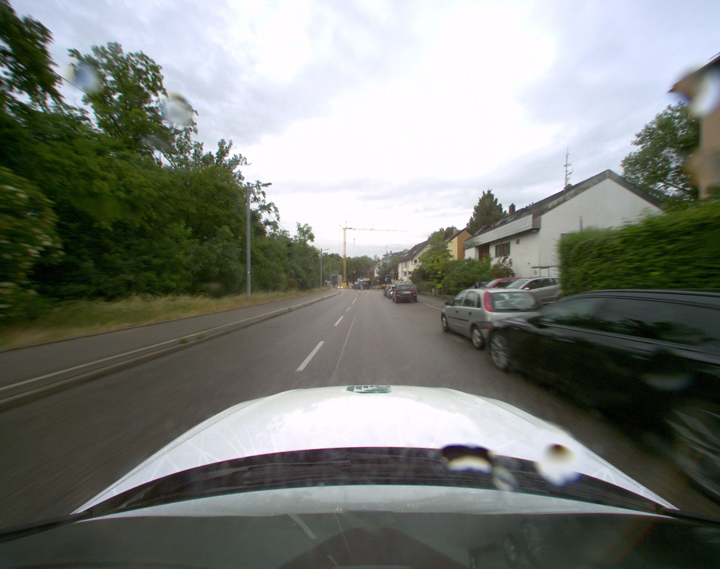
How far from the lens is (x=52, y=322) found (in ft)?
31.4

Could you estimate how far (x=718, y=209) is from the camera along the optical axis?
215 inches

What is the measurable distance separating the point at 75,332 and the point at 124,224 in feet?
27.1

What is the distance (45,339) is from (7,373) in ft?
11.8

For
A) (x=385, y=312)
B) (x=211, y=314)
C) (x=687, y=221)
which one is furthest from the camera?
(x=385, y=312)

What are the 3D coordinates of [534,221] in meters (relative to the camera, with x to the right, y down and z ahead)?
(12.55, -4.53, 19.98)

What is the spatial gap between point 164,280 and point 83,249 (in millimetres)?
3582

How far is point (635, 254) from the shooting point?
7.16 meters

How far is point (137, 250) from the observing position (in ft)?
47.3

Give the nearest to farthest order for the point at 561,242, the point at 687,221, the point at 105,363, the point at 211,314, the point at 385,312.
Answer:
the point at 105,363
the point at 687,221
the point at 561,242
the point at 211,314
the point at 385,312

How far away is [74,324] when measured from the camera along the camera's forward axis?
9.45m

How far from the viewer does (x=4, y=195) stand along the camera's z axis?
668cm

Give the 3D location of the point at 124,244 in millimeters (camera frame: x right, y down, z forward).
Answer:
(-12313, -1970, 13811)

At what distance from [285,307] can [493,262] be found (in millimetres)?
20697

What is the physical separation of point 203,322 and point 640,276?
46.4 ft

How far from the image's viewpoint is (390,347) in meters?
6.63

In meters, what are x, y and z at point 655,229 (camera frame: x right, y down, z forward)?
(7.26, -1.31, 6.74)

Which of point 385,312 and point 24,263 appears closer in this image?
point 24,263

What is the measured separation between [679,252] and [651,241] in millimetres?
718

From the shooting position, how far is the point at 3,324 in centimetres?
665

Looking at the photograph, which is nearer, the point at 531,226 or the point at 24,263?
the point at 24,263

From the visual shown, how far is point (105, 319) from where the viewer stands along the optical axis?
9834 millimetres

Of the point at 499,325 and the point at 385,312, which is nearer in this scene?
the point at 499,325
